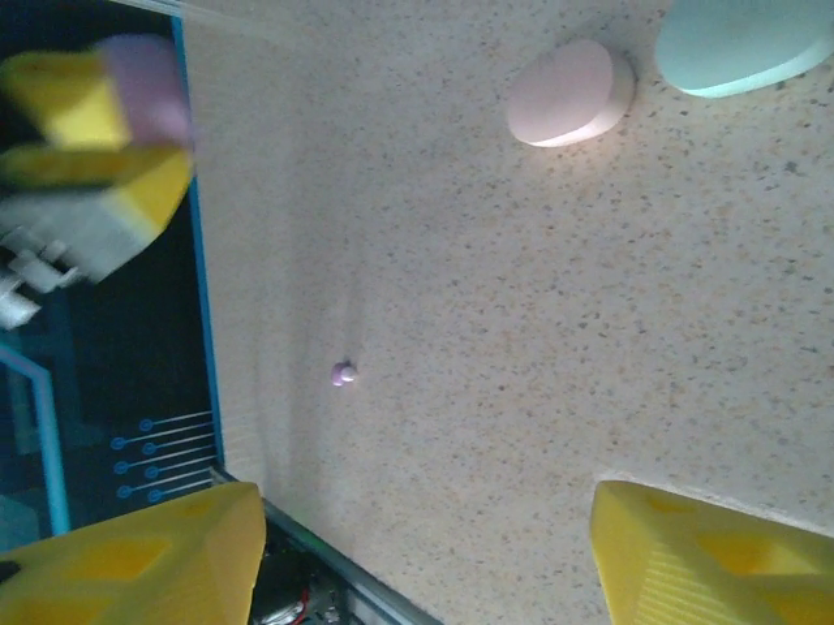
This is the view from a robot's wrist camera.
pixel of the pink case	<570, 95>
